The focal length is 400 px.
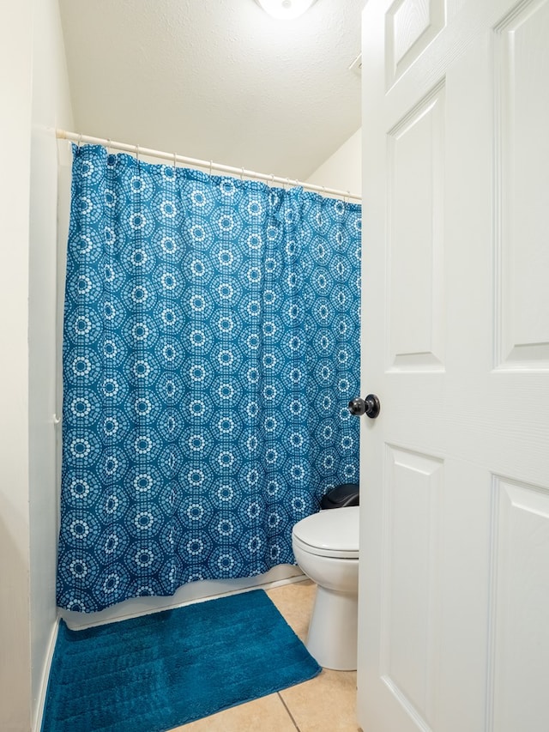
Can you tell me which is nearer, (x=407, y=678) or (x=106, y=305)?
(x=407, y=678)

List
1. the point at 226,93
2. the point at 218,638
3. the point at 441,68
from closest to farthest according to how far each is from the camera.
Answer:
1. the point at 441,68
2. the point at 218,638
3. the point at 226,93

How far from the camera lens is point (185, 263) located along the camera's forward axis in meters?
1.71

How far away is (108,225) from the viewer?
159 centimetres

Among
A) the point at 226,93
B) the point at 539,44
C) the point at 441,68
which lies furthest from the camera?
the point at 226,93

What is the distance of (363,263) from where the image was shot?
110cm

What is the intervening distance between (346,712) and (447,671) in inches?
23.9

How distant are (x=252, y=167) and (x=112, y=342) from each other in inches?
69.5

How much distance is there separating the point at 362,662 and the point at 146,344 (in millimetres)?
1275

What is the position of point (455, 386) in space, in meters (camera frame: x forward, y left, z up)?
(0.78, -0.35, -0.04)

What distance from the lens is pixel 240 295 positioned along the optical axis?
1799 mm

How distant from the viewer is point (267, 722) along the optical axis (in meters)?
1.15

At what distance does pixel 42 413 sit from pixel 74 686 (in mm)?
866

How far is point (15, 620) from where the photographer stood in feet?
3.29

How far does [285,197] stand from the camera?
1893 mm

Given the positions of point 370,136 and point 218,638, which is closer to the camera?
point 370,136

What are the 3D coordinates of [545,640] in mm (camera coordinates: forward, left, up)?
(597, -402, -407)

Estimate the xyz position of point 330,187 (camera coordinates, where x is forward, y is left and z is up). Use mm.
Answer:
(2533, -354, 1123)

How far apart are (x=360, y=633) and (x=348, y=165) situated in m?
2.29

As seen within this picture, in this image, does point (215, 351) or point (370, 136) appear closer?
point (370, 136)

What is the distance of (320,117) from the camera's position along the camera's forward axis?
2.19 meters

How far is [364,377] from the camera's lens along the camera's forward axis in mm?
1108

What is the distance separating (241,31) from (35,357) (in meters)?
1.54
